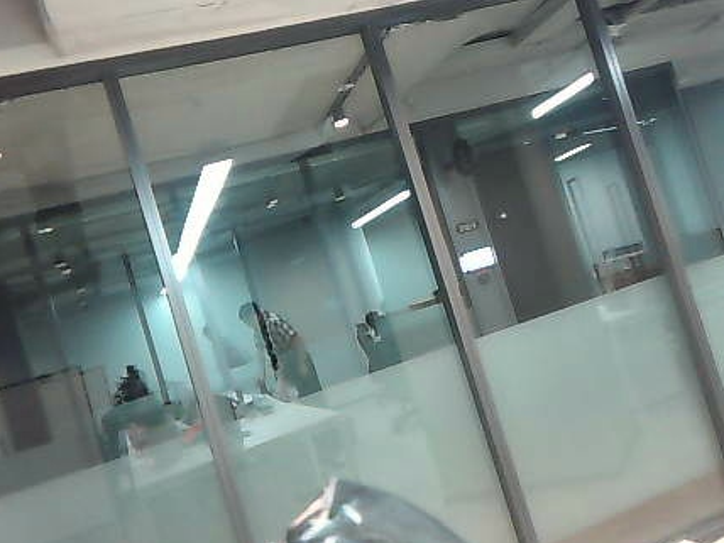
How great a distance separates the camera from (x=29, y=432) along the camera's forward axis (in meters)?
2.906

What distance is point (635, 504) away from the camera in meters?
3.379

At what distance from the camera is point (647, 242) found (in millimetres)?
3673

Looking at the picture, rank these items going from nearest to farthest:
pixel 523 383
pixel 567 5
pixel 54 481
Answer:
1. pixel 54 481
2. pixel 523 383
3. pixel 567 5

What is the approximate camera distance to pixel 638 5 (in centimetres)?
383.4

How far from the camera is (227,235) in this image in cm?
321.6

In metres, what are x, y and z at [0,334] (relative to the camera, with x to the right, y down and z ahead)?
(-1.391, 0.241, 2.966)

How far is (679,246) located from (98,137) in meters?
2.619

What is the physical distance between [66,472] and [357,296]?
132.9cm

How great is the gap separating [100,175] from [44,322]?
25.25 inches

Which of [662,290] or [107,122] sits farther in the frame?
[662,290]

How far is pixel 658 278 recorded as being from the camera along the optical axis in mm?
3604

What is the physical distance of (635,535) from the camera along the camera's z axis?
3.358 meters

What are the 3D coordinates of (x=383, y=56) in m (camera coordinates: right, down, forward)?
(0.092, -0.934, 3.341)

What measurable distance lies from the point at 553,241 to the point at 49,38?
7.418 ft

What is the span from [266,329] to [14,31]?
1.454 meters

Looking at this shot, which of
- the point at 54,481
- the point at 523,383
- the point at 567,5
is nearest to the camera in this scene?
the point at 54,481

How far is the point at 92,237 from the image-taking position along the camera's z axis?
3142mm

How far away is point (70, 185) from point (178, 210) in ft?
1.482

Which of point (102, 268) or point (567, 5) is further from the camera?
point (567, 5)

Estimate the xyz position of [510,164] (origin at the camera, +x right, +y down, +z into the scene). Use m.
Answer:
(0.688, -0.495, 3.577)

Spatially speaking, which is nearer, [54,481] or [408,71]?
[54,481]

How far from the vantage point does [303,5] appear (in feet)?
9.799
